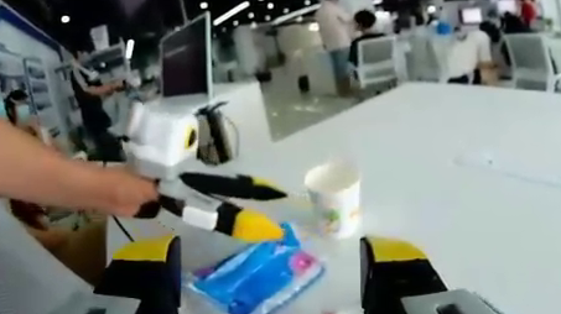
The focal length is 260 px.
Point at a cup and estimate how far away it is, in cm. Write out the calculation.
Position in the image: (336, 195)
Endpoints: (314, 207), (360, 191)
Size in the image = sqrt((360 - 314)**2 + (207 - 191)**2) = 49 px
True size ~ 5.7 cm
Depth = focal length * true size / size in the image = 260 * 5.7 / 49 = 30.2 cm
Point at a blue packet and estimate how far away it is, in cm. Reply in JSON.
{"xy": [255, 282], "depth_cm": 25.3}
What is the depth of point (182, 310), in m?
0.23
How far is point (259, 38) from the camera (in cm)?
492.8
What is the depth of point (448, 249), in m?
0.23
